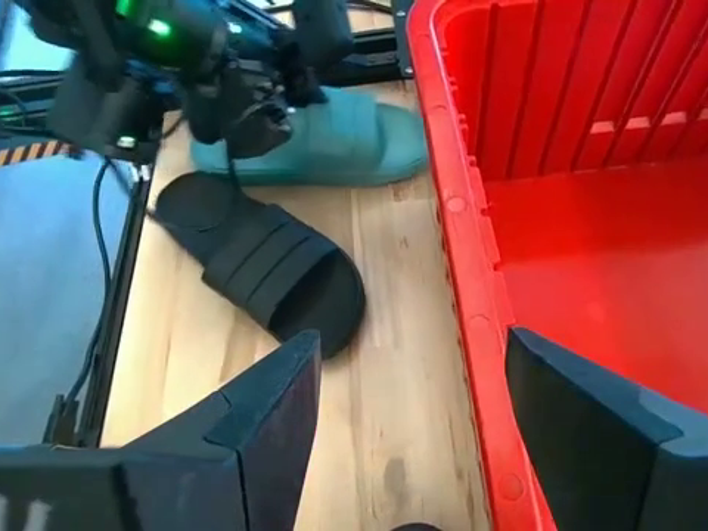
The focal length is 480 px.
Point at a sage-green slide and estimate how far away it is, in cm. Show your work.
Position in the image: (356, 146)
Opposite edges: (331, 89), (331, 185)
Span in pixels = 185 - 89 = 96 px
Real span: about 9.1 cm
Distance from the camera = focal length * real span / span in pixels = 480 * 9.1 / 96 = 45.5 cm
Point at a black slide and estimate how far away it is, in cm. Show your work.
Position in the image: (278, 267)
Opposite edges: (229, 300), (294, 217)
Span in pixels = sqrt((294 - 229)^2 + (300 - 217)^2) = 105 px
Real span: about 9.5 cm
Distance from the camera = focal length * real span / span in pixels = 480 * 9.5 / 105 = 43.4 cm
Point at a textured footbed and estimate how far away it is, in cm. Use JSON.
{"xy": [202, 204], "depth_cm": 46.6}
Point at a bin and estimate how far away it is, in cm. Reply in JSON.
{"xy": [632, 115], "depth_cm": 41.2}
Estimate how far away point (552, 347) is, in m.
0.094
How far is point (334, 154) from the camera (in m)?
0.455
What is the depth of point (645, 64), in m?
0.366
